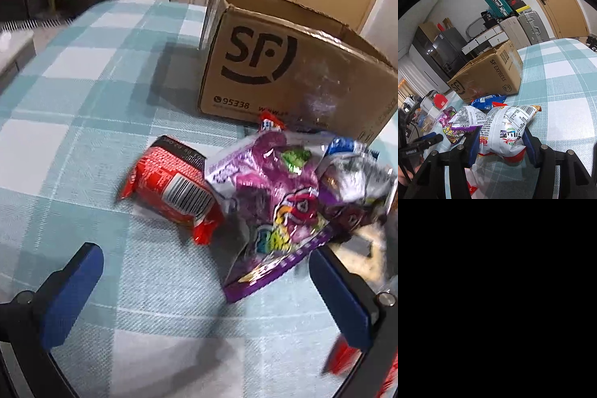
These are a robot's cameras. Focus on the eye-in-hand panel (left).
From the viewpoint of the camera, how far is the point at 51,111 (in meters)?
0.23

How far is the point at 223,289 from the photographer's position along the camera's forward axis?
0.17m

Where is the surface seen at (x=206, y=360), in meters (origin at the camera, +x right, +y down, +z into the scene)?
(0.004, 0.112, 0.144)

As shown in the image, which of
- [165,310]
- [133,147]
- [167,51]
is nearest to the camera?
[165,310]

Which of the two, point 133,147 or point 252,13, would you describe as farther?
point 133,147

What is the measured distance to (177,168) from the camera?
0.607 ft

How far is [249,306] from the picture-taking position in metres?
0.17

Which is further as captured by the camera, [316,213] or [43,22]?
[43,22]

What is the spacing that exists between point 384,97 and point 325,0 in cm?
284.7

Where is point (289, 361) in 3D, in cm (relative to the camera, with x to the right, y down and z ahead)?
(6.7, 12.8, 15.1)

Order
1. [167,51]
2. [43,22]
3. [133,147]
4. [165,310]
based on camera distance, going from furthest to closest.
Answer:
[43,22], [167,51], [133,147], [165,310]

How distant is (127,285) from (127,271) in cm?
1.0

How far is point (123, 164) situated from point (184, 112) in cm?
9.8

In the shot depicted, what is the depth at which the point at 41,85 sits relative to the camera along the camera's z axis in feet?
0.82

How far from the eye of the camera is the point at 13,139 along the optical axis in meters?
0.20

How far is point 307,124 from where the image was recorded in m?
0.25

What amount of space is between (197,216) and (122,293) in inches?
3.03

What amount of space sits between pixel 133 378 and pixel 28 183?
0.591 ft

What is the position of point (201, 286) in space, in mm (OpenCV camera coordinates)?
(1, 64, 174)

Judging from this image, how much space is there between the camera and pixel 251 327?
164 mm

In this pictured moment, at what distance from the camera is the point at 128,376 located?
0.13 metres

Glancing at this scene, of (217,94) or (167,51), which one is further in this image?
(167,51)

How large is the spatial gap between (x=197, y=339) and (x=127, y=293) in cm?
5.8
